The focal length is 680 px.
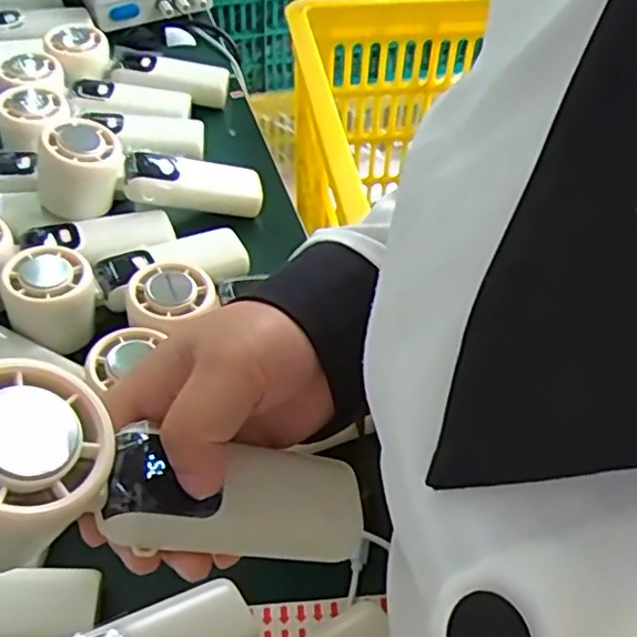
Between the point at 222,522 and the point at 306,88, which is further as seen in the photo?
the point at 306,88

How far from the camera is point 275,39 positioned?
3.919ft

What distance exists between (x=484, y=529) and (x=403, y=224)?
0.274 feet

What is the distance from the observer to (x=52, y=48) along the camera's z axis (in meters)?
0.61

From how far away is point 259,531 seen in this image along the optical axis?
0.834 feet

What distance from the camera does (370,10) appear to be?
0.68 meters

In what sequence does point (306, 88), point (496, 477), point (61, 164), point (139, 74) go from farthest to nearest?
1. point (306, 88)
2. point (139, 74)
3. point (61, 164)
4. point (496, 477)

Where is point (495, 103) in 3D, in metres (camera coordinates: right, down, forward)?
(0.045, -0.055, 0.175)

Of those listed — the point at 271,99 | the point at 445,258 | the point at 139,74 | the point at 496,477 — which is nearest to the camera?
the point at 496,477

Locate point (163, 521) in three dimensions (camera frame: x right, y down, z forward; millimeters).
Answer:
(-54, 70, 236)

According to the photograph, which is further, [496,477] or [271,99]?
[271,99]

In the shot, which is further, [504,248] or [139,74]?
[139,74]

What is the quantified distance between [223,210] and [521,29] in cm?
37.3

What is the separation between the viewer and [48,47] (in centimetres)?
61.7

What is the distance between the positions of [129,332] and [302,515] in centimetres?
19.1

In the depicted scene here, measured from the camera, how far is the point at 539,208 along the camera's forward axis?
146 millimetres

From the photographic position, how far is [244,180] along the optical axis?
1.796ft

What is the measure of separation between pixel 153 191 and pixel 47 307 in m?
0.13

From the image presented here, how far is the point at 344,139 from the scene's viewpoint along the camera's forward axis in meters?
0.78

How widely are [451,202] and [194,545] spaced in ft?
0.52

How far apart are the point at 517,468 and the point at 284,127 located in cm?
122.4

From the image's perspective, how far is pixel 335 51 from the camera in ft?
2.29

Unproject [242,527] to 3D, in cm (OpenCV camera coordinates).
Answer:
(-2.8, 7.7, 25.1)
